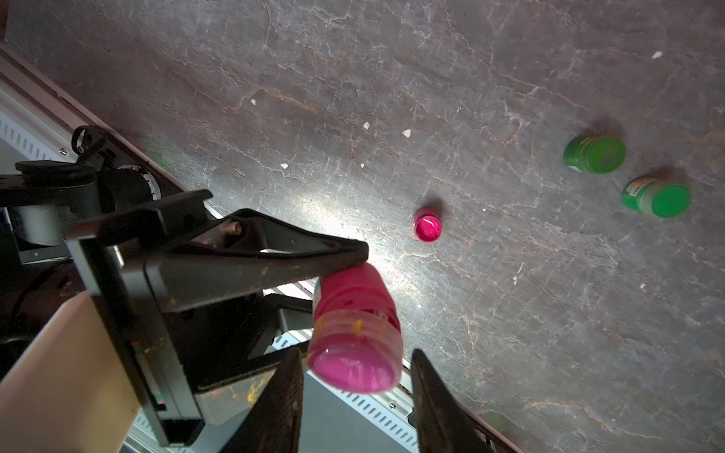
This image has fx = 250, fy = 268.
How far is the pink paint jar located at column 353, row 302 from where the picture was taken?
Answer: It's 9.4 cm away.
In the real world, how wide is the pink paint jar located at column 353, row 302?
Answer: My estimate is 3.3 cm.
